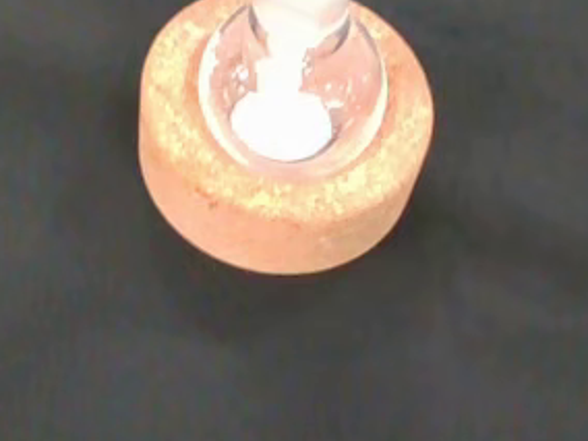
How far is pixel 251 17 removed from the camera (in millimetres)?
312

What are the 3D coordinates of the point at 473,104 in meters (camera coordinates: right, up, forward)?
(0.055, 0.036, 0.385)

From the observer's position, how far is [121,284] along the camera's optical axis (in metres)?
0.34

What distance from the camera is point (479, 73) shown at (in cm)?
39.2

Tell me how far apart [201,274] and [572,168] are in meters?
0.12

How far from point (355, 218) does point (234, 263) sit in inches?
1.49

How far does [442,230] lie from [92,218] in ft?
0.32

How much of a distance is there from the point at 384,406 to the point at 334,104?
0.08 metres

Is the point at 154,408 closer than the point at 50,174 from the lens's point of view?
Yes

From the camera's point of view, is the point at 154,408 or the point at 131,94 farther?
the point at 131,94

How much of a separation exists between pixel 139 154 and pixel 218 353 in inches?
2.42

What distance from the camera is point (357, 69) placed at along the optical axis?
12.90 inches

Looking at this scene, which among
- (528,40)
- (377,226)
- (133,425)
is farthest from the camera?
(528,40)

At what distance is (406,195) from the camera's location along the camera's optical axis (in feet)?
1.16

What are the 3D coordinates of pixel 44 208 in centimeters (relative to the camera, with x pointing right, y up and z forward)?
(-6.7, 0.3, 34.7)

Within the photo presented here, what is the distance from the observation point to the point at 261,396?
32.8cm

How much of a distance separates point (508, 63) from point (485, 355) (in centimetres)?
10.3

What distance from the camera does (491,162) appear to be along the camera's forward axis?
0.38 meters

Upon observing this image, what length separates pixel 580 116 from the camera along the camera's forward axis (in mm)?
389

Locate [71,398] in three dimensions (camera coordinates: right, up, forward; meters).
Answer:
(-0.055, -0.045, 0.321)

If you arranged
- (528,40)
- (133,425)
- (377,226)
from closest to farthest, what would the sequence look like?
(133,425)
(377,226)
(528,40)

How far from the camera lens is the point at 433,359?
0.34m

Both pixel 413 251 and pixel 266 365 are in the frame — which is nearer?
pixel 266 365
